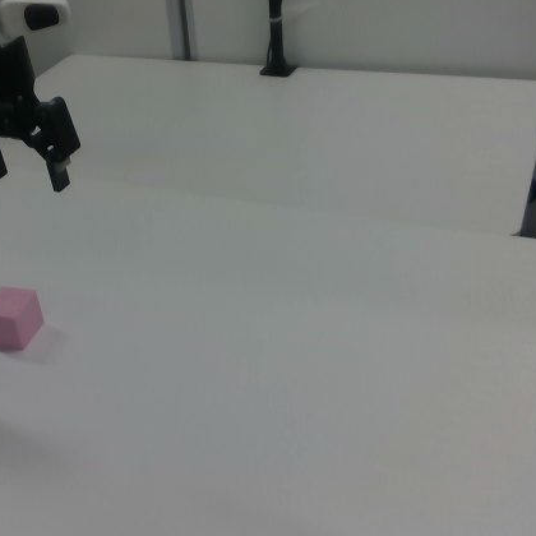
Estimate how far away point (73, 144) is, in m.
0.803
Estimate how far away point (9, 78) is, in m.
0.764
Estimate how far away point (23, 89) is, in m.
0.779
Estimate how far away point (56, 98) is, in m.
0.782
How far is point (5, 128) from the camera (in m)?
0.816
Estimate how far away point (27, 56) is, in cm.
78.2
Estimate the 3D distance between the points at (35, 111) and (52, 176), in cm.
7.3
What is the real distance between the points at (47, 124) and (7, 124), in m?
0.050
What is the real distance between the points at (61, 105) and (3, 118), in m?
0.064
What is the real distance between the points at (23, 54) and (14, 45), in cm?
1.2
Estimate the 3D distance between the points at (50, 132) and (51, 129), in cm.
0.4
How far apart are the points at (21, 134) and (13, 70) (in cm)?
6.9
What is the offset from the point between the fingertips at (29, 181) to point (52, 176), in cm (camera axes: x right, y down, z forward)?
3.2, -0.3, -4.2
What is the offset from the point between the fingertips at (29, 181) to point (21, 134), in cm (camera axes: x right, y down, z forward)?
0.2, -4.5, -6.4
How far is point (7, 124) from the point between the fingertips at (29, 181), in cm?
8.6
